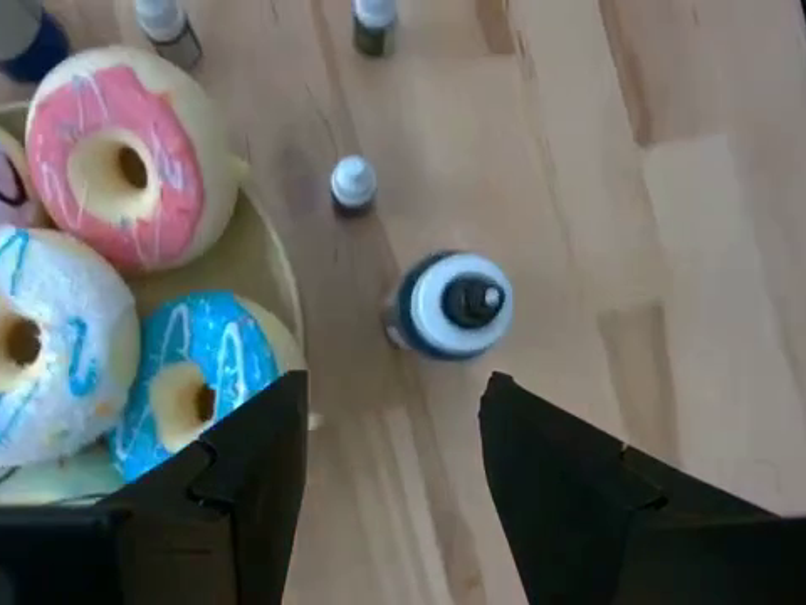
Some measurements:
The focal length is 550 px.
how far to the dark food-coloring bottle at column 452, row 306 from the fingertips
Answer:
4.7 cm
